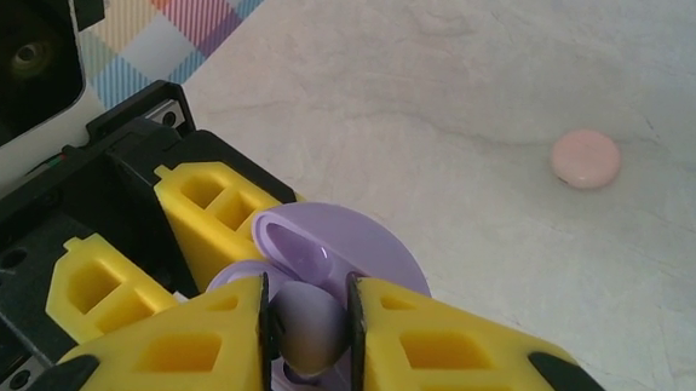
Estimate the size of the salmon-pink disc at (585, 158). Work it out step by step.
Real span: about 5.0 cm
Opposite edges: (585, 130), (585, 189)
Span in pixels = 189 - 130 = 59 px
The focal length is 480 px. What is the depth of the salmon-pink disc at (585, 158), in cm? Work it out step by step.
Depth = focal length * real span / span in pixels = 480 * 5.0 / 59 = 40.7 cm
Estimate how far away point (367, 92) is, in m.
0.537
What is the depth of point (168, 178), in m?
0.129
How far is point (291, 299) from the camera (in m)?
0.086
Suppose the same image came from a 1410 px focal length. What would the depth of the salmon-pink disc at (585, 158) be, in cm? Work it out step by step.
Depth = focal length * real span / span in pixels = 1410 * 5.0 / 59 = 119.5 cm
